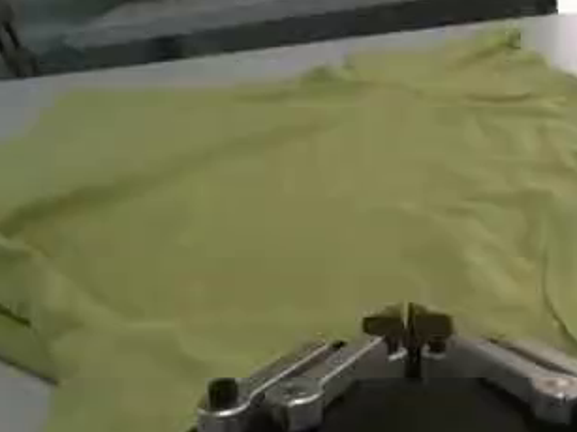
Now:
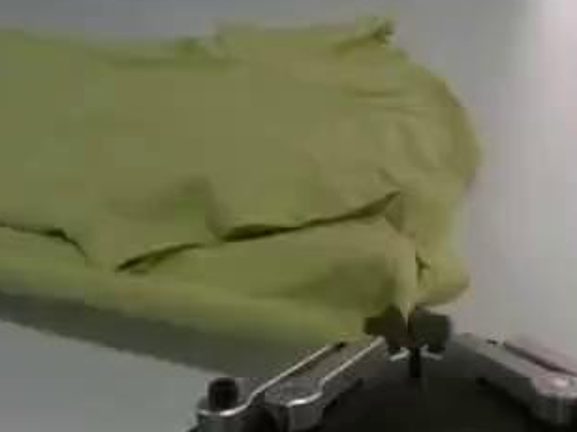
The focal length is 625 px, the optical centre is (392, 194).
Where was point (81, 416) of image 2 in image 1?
out of view
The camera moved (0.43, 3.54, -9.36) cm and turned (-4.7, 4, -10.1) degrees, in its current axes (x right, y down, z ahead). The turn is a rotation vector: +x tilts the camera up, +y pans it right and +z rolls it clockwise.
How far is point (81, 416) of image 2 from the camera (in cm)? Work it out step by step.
In image 1: out of view, so can't triangulate
Estimated depth ≈ 23.5 cm
